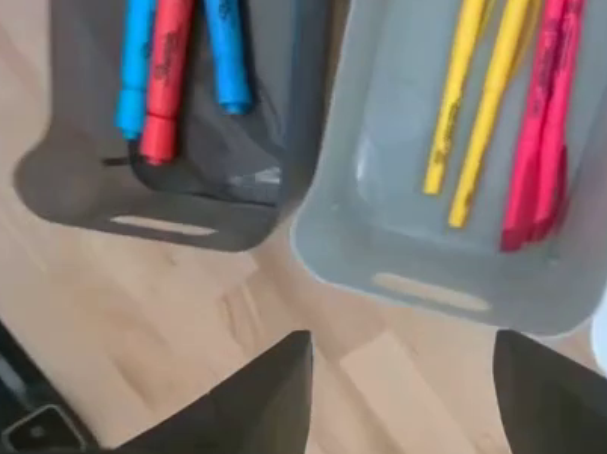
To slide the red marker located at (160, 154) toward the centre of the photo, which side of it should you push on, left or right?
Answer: left
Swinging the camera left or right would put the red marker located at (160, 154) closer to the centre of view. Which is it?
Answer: left
